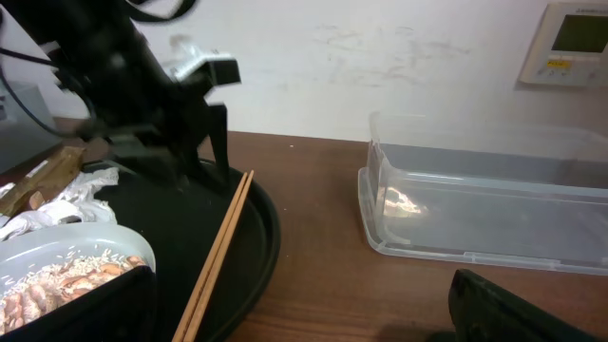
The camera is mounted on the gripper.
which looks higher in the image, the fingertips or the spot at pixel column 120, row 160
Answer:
The spot at pixel column 120, row 160.
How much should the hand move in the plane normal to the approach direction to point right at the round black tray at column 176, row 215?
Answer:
Left by 15.9 centimeters, down by 14.1 centimeters.
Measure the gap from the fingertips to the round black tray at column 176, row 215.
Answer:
33.1 centimeters.
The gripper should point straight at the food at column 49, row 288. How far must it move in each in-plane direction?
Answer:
Left by 22.3 centimeters, down by 13.6 centimeters.
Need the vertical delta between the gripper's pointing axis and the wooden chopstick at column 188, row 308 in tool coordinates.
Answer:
Down by 14.6 centimeters.
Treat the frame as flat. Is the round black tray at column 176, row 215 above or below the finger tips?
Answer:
Above.
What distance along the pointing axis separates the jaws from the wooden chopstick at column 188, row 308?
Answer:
11.7 centimeters.
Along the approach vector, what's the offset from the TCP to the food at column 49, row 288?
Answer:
12.9 centimeters.
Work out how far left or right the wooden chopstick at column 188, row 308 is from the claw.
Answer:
Left by 9.7 centimeters.
